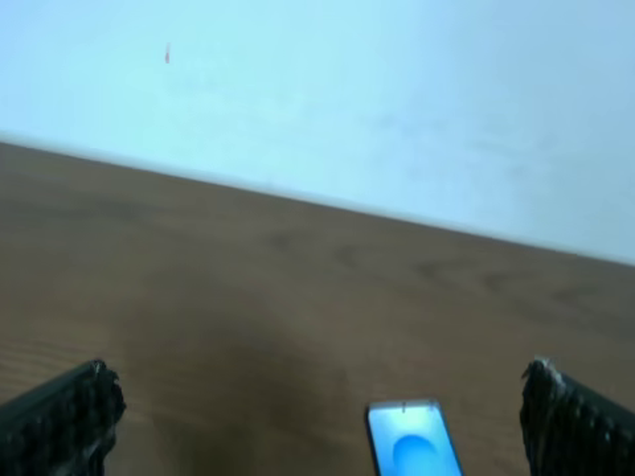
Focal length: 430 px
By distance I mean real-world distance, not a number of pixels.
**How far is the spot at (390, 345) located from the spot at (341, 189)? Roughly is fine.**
Around 10 in.

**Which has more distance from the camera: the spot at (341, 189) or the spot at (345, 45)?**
The spot at (341, 189).

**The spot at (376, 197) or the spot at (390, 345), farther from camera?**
The spot at (376, 197).

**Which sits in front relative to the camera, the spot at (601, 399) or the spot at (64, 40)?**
The spot at (601, 399).

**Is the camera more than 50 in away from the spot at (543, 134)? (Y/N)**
N.

